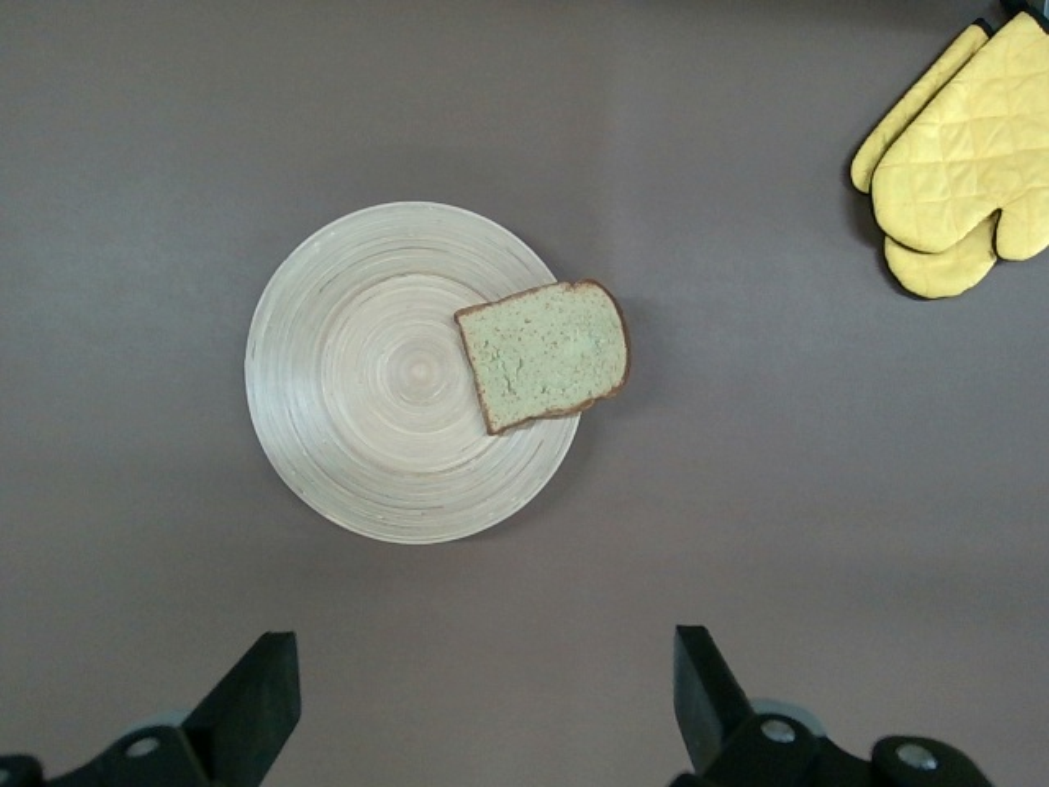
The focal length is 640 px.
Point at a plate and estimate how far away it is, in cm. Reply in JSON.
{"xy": [363, 400], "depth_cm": 59.2}
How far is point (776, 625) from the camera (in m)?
0.599
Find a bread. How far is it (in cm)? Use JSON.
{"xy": [548, 348], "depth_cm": 54.3}
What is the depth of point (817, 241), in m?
0.582
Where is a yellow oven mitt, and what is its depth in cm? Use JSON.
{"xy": [971, 159], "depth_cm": 54.8}
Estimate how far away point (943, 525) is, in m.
0.590
